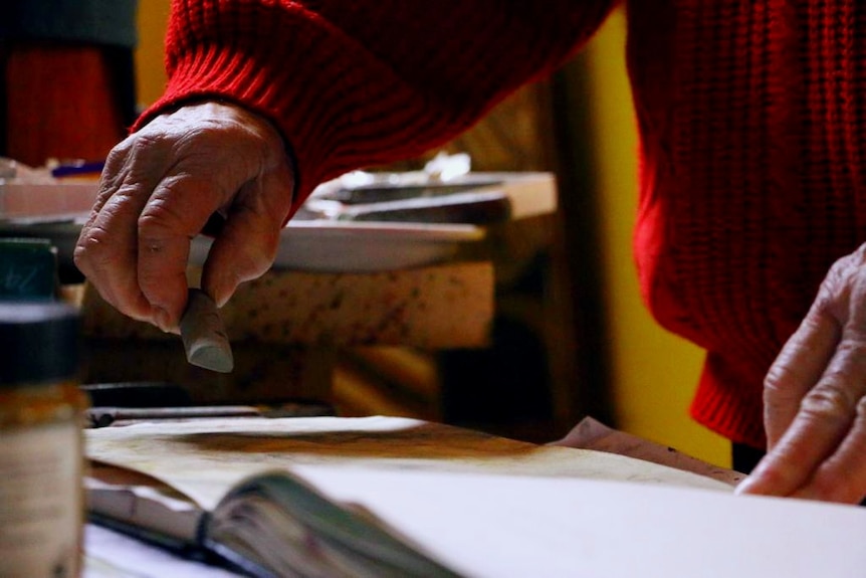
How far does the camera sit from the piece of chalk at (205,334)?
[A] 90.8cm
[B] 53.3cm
A
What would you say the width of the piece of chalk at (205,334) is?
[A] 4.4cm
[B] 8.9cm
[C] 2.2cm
C
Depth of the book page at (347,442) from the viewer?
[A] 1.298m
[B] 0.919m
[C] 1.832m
B
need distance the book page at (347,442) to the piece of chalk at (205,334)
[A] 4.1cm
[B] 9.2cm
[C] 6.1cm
B
